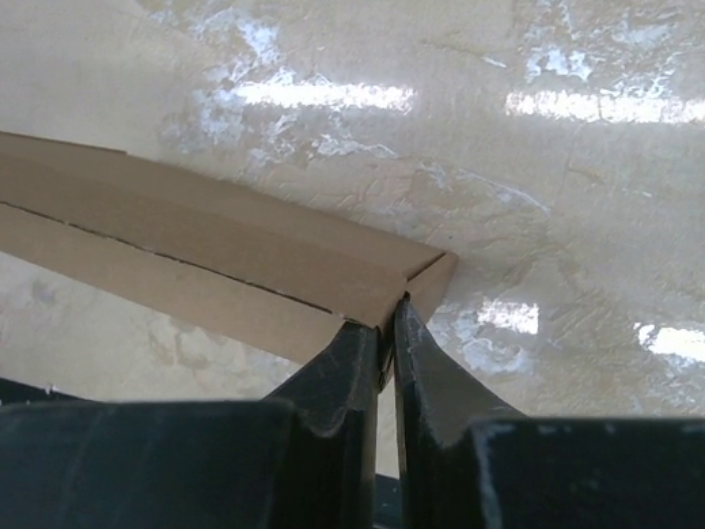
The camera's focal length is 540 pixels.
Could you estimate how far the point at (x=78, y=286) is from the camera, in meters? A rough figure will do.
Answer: 0.37 m
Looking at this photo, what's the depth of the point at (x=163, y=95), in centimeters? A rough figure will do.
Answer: 33 cm
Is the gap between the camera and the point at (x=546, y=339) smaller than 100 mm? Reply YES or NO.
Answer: NO
